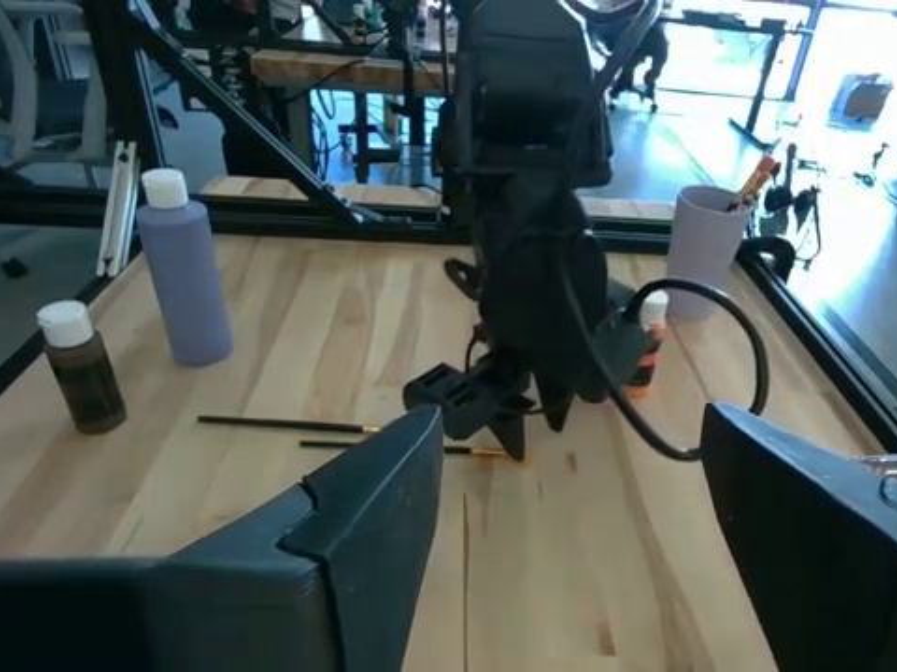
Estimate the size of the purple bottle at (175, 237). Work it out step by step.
Physical span ≈ 16.6 cm
Endpoints: (160, 168), (204, 364)
Span in pixels = √((204 - 160)² + (364 - 168)²) = 201 px
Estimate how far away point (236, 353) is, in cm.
54.1
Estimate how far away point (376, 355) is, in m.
0.562
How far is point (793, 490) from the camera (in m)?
0.078
